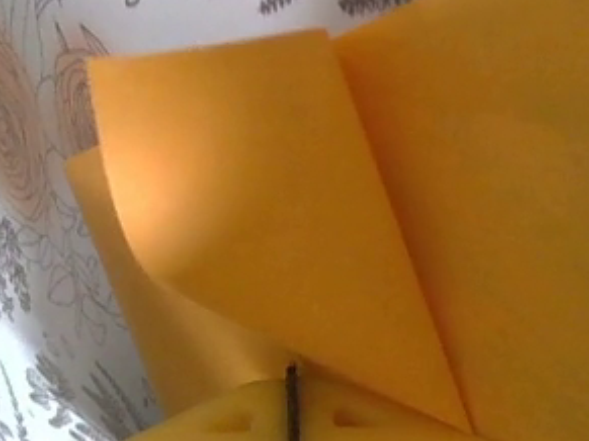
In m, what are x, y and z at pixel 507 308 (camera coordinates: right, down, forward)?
(0.018, 0.007, 0.069)

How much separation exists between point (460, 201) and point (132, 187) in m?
0.028

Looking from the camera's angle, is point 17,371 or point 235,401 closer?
point 235,401

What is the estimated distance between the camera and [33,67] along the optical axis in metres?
0.133

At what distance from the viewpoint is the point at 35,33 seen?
5.05 inches

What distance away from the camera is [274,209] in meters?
0.069

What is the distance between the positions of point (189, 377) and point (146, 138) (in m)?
0.057

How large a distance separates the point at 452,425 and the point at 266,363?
0.028 metres

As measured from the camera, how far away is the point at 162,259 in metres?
0.070

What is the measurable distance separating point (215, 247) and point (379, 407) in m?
0.027

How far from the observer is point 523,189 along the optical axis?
6.3 cm

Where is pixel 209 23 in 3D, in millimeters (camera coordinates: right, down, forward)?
(-10, -23, 89)

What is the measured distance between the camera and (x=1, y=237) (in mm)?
178

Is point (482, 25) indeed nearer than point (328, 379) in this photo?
Yes

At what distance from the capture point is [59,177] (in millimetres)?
140

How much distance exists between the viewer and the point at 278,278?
0.071m

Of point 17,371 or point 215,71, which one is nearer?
point 215,71

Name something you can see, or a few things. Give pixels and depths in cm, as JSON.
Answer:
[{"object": "paper", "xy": [521, 221], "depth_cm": 6.4}]
